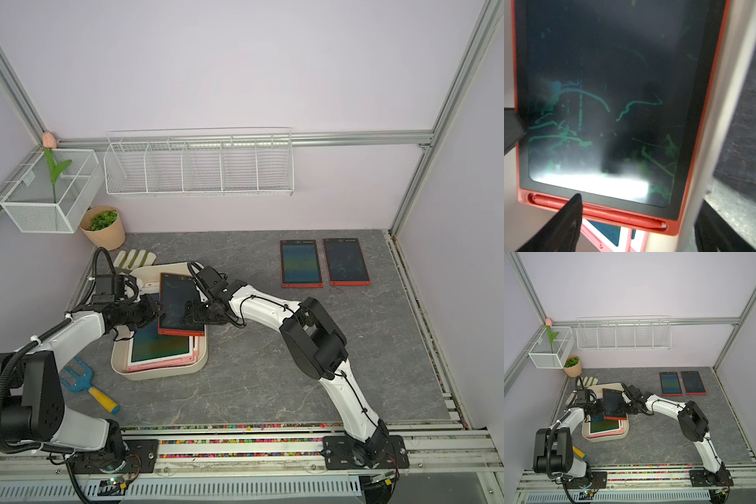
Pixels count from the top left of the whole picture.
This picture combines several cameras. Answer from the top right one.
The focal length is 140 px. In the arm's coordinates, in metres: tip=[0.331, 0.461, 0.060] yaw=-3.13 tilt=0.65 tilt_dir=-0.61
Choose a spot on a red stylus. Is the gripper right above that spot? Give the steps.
Red stylus: at (624, 215)
Spot straight below the gripper: (638, 201)
Error right in the image ≈ -0.009 m
Error up in the image ≈ -0.013 m
Image right, in the arm's axes = (cos(yaw), sin(yaw)) = (cos(-3.13), sin(-3.13)) = (-1.000, -0.012)
Image up, in the arm's axes = (-sin(yaw), cos(yaw)) = (0.012, -1.000)
Move = error right × image right + error up × image up = -0.009 × (-1.000, -0.012) + (-0.013) × (0.012, -1.000) = (0.009, 0.013) m
Target = tip + move = (0.331, 0.461) + (0.009, 0.013) = (0.340, 0.474) m
Length of the move = √(0.009² + 0.013²) = 0.016 m
Lined up (within 0.02 m)? 0.016 < 0.02, so yes
